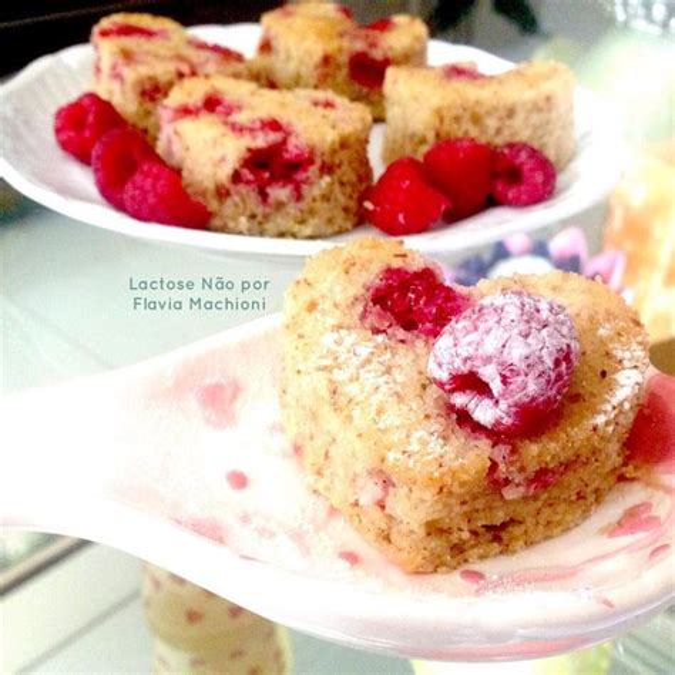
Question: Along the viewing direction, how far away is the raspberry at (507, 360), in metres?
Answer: 0.236 metres

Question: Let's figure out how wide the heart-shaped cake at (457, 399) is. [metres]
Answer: 0.057 metres

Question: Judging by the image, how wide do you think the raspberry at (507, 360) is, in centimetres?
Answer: 2.2 centimetres

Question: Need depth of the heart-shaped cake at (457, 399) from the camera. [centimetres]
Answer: 24.2 centimetres

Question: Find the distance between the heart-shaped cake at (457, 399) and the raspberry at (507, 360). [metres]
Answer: 0.011 metres

